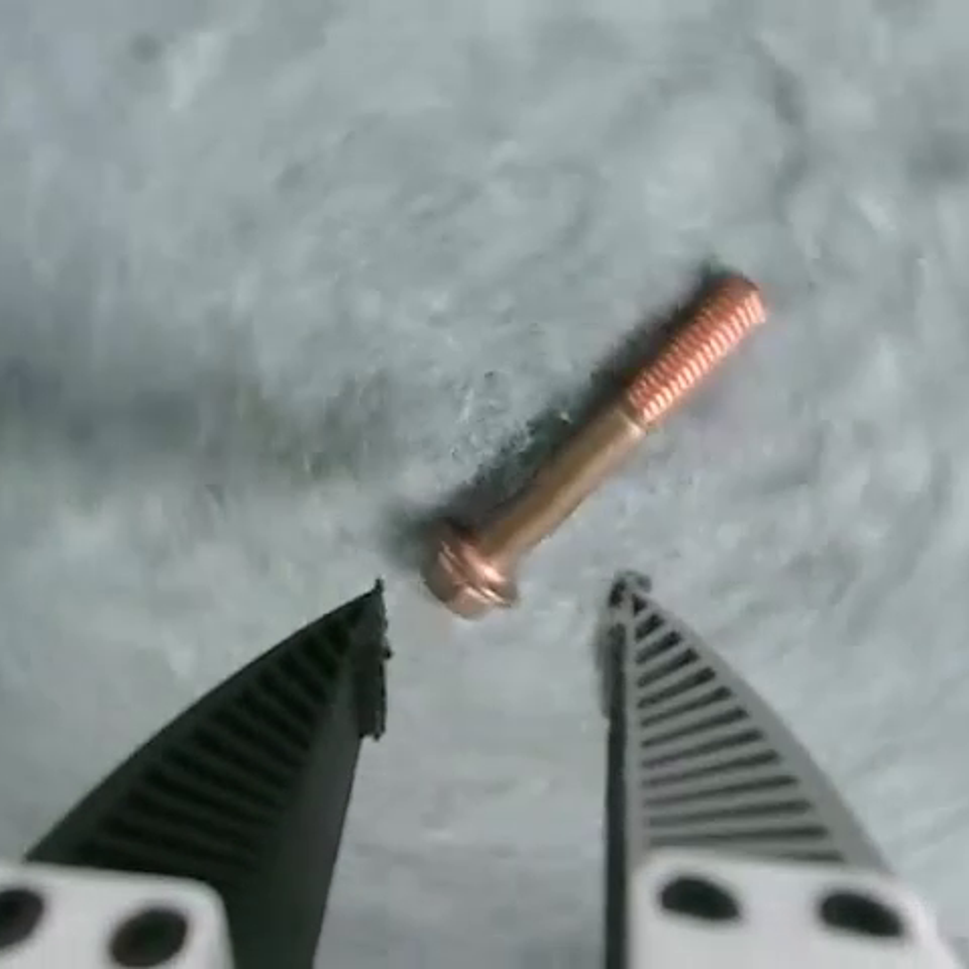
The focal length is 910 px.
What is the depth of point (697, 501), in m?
0.170
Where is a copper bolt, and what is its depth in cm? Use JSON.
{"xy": [471, 574], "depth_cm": 17.4}
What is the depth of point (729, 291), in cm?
15.0
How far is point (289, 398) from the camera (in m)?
0.159
